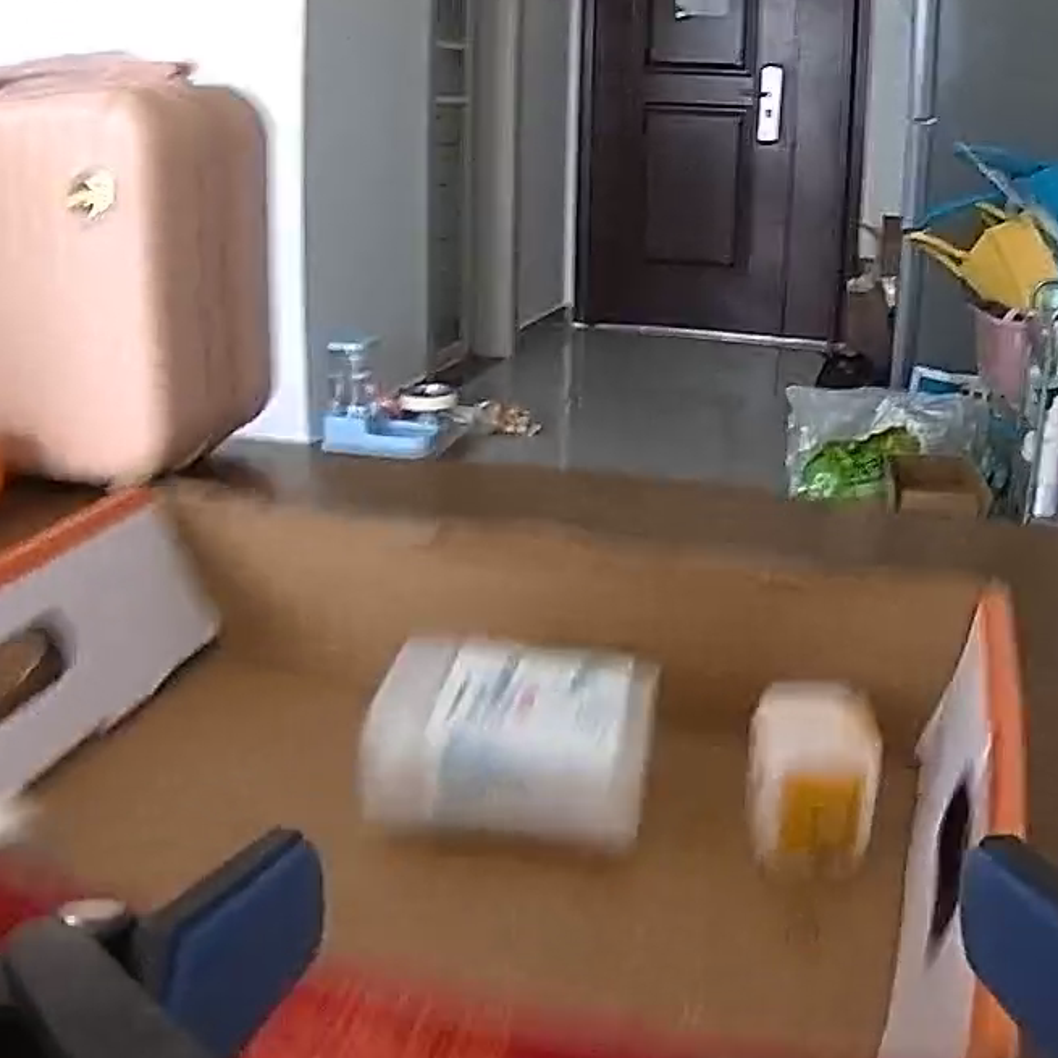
Q1. Which way should the wrist camera pan, left or right, to push the small yellow-labelled container at [814, 793] out of the image soonest? Answer in JSON.
A1. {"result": "left"}

Q2. Hooking the small yellow-labelled container at [814, 793] and towing it leftward across the picture would take it which way, away from the centre or toward the centre? Answer in JSON.
A2. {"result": "toward the centre"}

